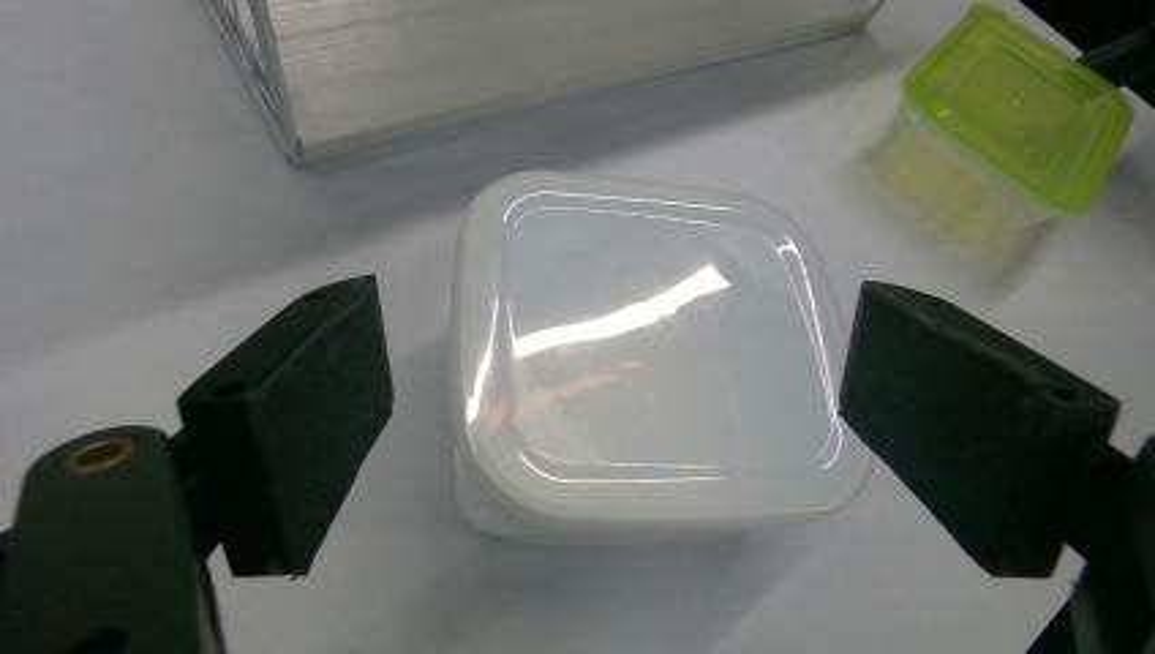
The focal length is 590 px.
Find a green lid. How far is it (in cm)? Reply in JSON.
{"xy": [1017, 102], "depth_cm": 32.4}
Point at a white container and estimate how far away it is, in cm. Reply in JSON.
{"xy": [652, 339], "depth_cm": 17.5}
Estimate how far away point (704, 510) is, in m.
0.154
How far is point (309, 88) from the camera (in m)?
0.255
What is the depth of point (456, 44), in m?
0.291
